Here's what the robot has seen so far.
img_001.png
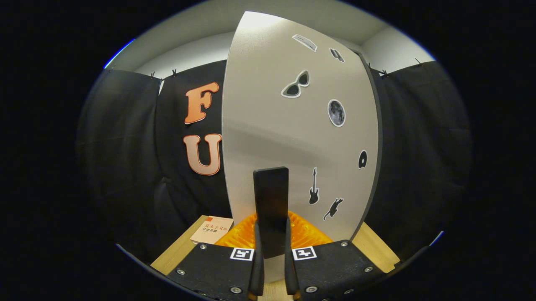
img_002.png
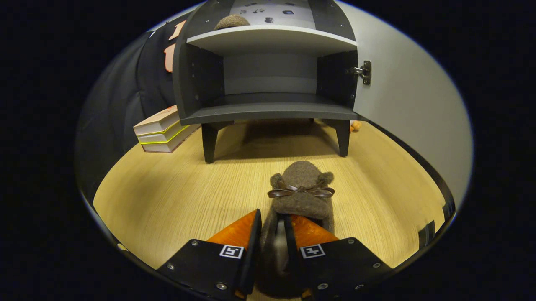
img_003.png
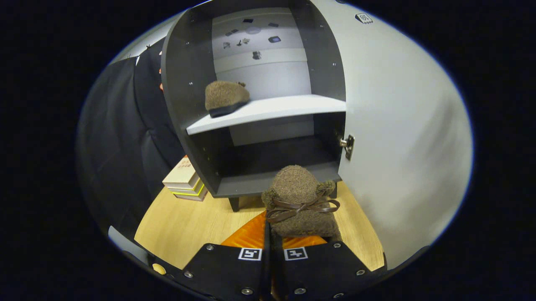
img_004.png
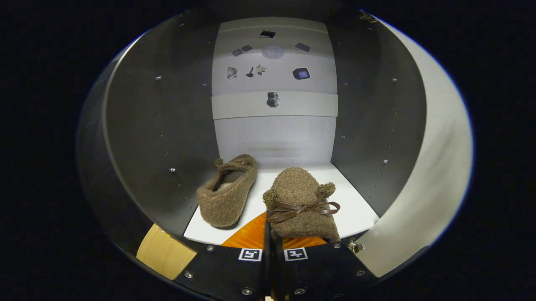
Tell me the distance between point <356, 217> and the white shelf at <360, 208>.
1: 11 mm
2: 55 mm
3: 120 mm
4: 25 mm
4
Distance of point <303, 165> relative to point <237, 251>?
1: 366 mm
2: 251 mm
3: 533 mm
1
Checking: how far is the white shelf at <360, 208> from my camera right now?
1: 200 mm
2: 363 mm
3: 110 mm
1
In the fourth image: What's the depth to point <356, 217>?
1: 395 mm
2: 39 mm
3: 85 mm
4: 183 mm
4
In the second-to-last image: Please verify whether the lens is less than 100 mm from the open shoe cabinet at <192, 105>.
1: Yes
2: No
2
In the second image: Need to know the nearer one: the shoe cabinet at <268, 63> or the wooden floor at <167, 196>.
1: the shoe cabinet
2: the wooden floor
2
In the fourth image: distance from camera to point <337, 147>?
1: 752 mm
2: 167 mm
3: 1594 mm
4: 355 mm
4
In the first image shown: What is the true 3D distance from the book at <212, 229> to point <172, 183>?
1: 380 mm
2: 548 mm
2
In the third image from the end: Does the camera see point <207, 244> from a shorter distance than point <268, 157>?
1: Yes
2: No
1
